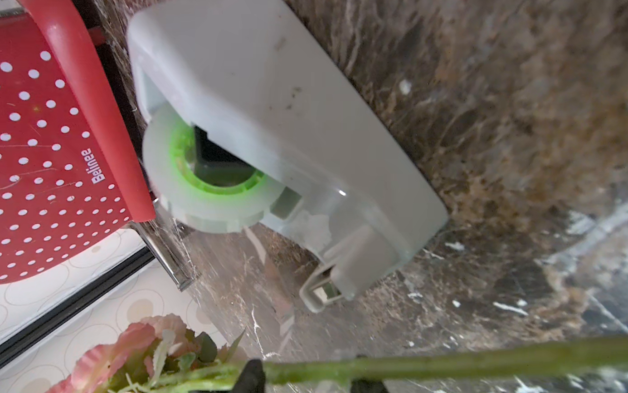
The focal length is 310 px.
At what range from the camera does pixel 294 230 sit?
124 mm

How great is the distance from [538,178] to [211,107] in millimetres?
92

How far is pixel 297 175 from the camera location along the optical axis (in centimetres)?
9.5

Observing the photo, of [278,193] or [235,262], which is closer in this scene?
[278,193]

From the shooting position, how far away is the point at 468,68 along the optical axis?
0.081m

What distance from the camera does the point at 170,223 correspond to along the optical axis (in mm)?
442

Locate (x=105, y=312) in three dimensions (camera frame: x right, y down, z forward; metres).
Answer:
(-0.497, 0.258, 0.714)

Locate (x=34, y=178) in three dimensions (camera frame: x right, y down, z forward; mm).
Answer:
(-243, -14, 260)

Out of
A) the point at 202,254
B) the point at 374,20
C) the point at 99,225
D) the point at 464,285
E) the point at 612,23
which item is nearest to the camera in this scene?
the point at 612,23

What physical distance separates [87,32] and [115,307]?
2.271 feet

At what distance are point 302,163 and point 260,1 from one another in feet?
0.187

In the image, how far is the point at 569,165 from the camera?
76mm

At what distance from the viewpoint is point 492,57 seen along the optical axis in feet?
0.250

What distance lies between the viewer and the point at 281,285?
0.260m

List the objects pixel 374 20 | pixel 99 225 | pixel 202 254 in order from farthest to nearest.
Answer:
pixel 202 254
pixel 99 225
pixel 374 20

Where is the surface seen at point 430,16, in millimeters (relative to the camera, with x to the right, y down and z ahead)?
(31, -44, 81)

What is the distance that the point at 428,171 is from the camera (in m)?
0.105

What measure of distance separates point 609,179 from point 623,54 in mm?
27

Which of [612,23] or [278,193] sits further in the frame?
[278,193]

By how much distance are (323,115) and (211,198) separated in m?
0.045

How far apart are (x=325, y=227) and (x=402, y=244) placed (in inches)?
1.11

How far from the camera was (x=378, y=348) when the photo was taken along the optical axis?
0.196 m

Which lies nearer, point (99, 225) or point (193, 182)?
point (193, 182)
